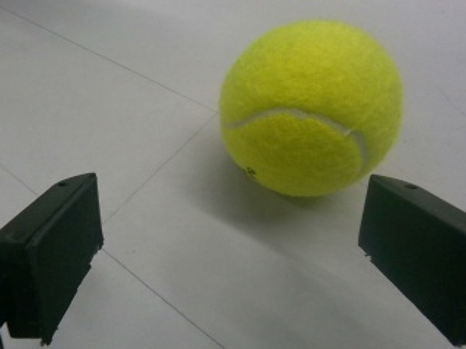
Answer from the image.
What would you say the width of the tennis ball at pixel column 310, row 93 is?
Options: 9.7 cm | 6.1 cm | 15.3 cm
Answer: 6.1 cm
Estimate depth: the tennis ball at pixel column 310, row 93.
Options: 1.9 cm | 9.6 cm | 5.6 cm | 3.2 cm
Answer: 9.6 cm
